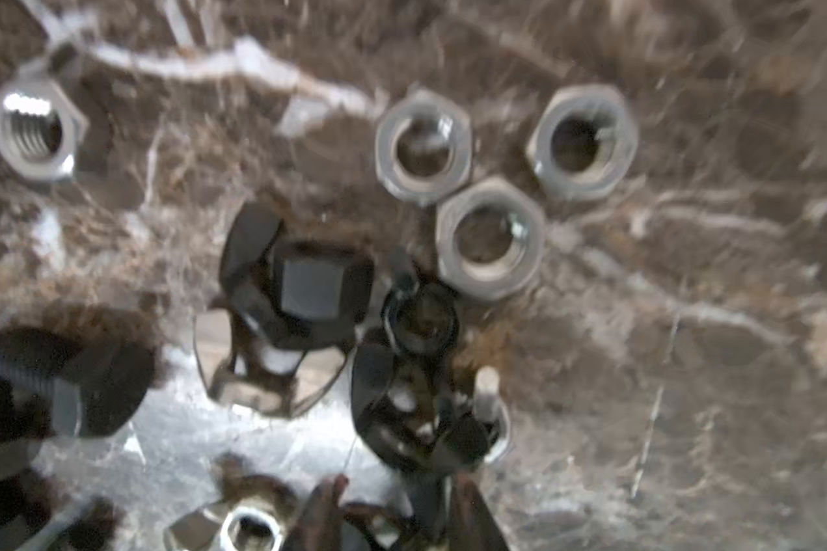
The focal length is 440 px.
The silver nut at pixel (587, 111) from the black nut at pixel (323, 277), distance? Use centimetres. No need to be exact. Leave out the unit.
6
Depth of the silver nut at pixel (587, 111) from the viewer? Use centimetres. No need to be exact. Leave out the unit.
9
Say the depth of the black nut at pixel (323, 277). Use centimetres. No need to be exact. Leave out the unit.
9
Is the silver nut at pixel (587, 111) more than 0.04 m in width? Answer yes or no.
No.
